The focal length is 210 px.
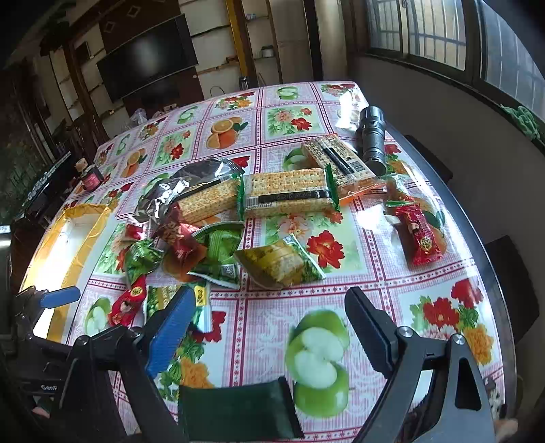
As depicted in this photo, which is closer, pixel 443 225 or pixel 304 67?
pixel 443 225

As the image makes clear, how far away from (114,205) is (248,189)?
0.282 meters

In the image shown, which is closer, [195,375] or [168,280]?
[195,375]

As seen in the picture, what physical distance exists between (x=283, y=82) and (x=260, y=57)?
1.235 ft

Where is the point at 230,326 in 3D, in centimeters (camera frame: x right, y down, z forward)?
(-3.3, 7.9, 15.9)

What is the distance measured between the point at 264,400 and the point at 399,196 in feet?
0.782

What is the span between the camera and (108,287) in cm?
19.9

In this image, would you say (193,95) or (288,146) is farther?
(193,95)

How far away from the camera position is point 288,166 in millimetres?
291

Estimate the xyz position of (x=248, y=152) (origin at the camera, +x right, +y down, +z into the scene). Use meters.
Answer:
(-0.035, -0.127, 0.323)

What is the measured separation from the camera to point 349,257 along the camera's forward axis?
18.2 centimetres

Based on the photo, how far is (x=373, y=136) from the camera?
0.252 m

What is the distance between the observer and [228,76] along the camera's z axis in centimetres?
178.8

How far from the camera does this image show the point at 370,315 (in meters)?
0.080

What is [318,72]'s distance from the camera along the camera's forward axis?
145.9 centimetres

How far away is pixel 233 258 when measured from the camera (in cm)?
18.7

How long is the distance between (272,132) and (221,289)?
10.51 inches

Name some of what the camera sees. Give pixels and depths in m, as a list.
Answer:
- black flashlight (373, 140): 0.247 m
- flowered tablecloth (273, 112): 0.354 m
- dark green packet (238, 409): 0.105 m
